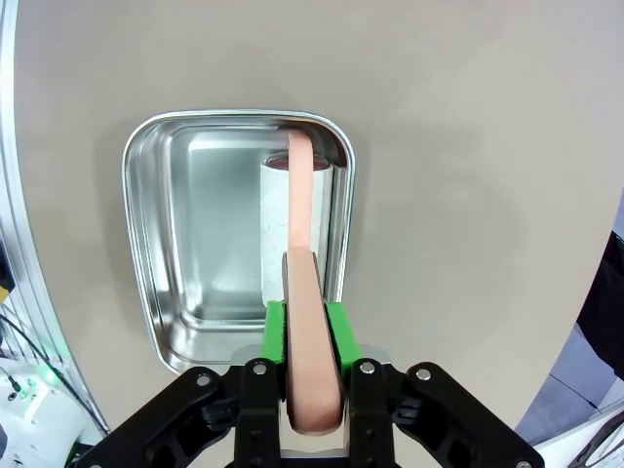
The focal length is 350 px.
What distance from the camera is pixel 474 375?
36.7 cm

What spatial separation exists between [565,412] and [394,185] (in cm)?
216.8

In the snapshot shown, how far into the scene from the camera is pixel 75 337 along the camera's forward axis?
0.901ft

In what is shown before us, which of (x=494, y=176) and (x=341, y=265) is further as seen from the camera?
(x=494, y=176)

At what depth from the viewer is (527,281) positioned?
0.32 m

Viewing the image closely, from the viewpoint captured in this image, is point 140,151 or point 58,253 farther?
point 58,253

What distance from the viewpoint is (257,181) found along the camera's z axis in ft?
0.79

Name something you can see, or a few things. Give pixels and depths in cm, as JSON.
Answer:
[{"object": "pink handle", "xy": [303, 224], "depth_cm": 19.1}]

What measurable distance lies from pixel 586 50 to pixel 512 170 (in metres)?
0.15

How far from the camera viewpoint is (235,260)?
0.865ft

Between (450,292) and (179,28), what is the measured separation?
306 mm

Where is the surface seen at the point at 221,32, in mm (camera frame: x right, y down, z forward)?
(-59, -135, 196)

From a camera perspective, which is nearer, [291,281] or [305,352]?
[305,352]

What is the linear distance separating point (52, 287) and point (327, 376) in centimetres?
27.5

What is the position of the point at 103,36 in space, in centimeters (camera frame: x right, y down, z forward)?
(-14.2, -14.0, 18.2)

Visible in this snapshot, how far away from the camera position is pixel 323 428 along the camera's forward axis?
0.10 meters

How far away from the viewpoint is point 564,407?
5.022 feet

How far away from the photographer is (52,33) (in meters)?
0.17
